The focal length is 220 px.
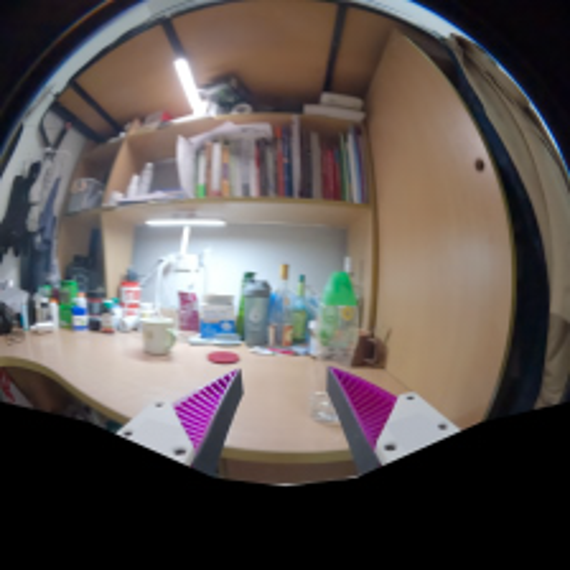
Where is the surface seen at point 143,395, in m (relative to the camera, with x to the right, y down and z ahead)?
(-0.244, 0.193, 0.288)

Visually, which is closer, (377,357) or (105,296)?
(377,357)

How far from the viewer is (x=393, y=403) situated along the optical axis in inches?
3.65

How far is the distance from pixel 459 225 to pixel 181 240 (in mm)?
1057

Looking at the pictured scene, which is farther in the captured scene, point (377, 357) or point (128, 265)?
point (128, 265)

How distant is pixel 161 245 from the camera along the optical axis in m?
0.969

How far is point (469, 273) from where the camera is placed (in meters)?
0.252

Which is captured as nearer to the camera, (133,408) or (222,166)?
(133,408)

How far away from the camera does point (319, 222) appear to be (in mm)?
822

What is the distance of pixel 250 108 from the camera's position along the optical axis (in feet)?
2.037

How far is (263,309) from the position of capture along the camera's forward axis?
700mm

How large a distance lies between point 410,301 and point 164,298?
103.2 cm

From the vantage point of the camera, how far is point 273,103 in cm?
69.5

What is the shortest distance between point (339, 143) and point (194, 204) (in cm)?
55.3

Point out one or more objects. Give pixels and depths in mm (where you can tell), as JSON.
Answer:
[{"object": "smaller clear bottle", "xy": [255, 311]}, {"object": "green cap", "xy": [339, 291], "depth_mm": 314}, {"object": "wooden desk", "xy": [128, 377], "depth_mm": 334}, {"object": "white cup", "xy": [159, 334], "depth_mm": 508}]

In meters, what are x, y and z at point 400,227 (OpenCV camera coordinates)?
(0.286, -0.139, 0.486)

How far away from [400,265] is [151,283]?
1059 mm

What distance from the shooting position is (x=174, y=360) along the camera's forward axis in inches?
19.50
